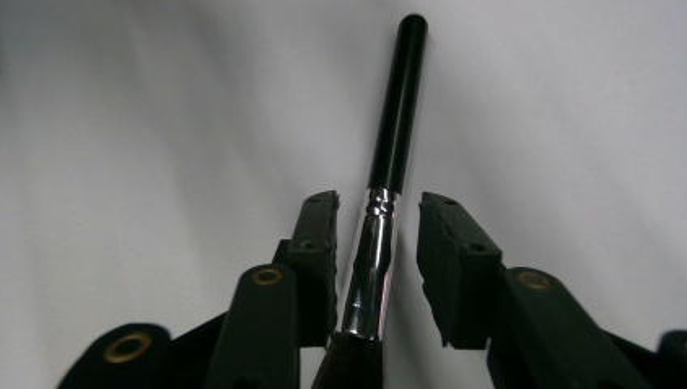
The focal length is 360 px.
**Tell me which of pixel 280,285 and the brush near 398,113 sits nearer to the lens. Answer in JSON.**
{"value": "pixel 280,285"}

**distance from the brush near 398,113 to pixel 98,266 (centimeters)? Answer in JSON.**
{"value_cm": 12}

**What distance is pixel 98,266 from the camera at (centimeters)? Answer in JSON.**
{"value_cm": 12}

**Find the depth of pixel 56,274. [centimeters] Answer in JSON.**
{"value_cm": 12}

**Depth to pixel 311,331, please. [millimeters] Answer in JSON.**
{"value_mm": 73}

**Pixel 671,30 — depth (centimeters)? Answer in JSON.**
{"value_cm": 14}

